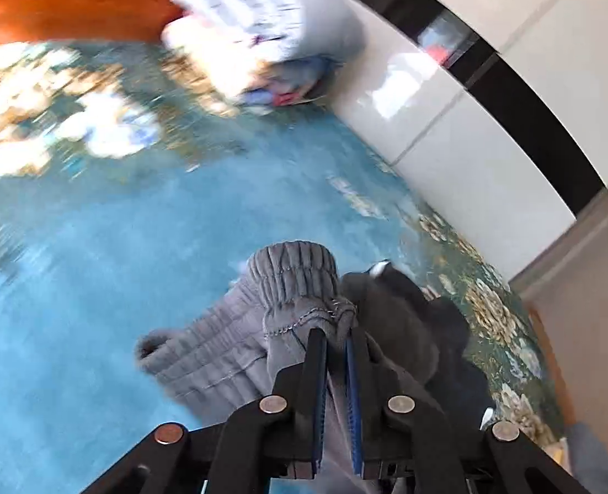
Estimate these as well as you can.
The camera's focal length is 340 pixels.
Of the two, the bed seen at (50, 245) and the spot at (161, 228), which one is farther back?
A: the bed seen at (50, 245)
B: the spot at (161, 228)
B: the spot at (161, 228)
What's the as-the-crow-flies distance from the spot at (318, 100) to the bed seen at (50, 245)?
A: 7207mm
B: 2280mm
C: 4054mm
D: 1283mm
D: 1283mm
Would you say the spot at (558, 110) lies more than 600mm from where the camera is?
A: Yes
B: No
A: Yes
